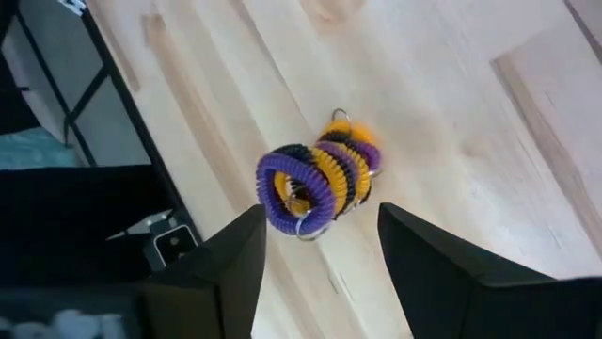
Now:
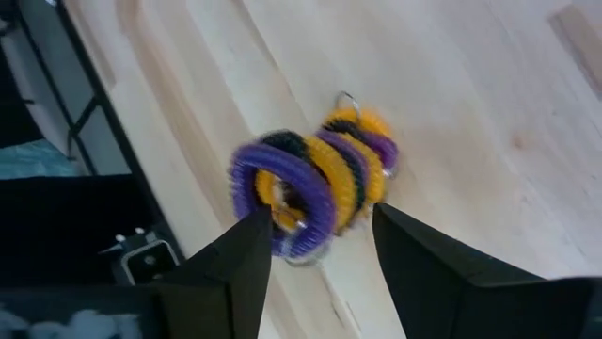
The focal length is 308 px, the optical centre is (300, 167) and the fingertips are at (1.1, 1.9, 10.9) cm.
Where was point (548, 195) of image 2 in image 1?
[489, 191]
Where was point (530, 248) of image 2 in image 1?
[477, 229]
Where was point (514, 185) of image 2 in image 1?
[465, 183]
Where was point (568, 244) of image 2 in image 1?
[503, 227]
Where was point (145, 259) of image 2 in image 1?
[171, 240]
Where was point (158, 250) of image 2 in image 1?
[181, 232]
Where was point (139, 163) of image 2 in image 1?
[160, 154]
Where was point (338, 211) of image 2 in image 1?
[336, 203]
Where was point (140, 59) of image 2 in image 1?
[163, 69]
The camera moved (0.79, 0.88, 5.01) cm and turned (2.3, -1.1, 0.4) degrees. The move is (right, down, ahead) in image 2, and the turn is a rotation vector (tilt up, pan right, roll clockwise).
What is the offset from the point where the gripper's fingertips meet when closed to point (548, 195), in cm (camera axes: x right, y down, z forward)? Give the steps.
Same point in image 1: (489, 191)
Lens distortion: small
With the camera's turn undone = (489, 191) rotated by (-2.3, 1.1, -0.4) degrees = (498, 202)
Shift in x = 498 - 548 = -50 px
Pixels from centre = 498 - 300 = 198 px
Depth = (focal length · move right - pixels from centre · move ahead) / shift = (308 · 0.79 - 198 · 5.01) / (-50) = (243.32 - 991.98) / (-50) = -748.66 / (-50) = 15.0 cm
Right of the camera ≈ 12.3 cm
Down from the camera ≈ 1.4 cm
From the fingertips = (right, down, depth) - fingertips = (12.3, 1.4, 15.0) - (1.1, 1.9, 10.9) = (11.2, -0.5, 4.1) cm
Between the fingers? no
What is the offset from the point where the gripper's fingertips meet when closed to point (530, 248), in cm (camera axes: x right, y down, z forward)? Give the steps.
Same point in image 1: (477, 229)
Lens distortion: small
With the camera's turn undone = (477, 229) rotated by (-2.3, 1.1, -0.4) degrees = (487, 241)
Shift in x = 487 - 530 = -43 px
Pixels from centre = 487 - 300 = 187 px
Depth = (focal length · move right - pixels from centre · move ahead) / shift = (308 · 0.79 - 187 · 5.01) / (-43) = (243.32 - 936.87) / (-43) = -693.55 / (-43) = 16.1 cm
Right of the camera ≈ 12.3 cm
Down from the camera ≈ 4.3 cm
From the fingertips = (right, down, depth) - fingertips = (12.3, 4.3, 16.1) - (1.1, 1.9, 10.9) = (11.2, 2.4, 5.2) cm
Between the fingers? no
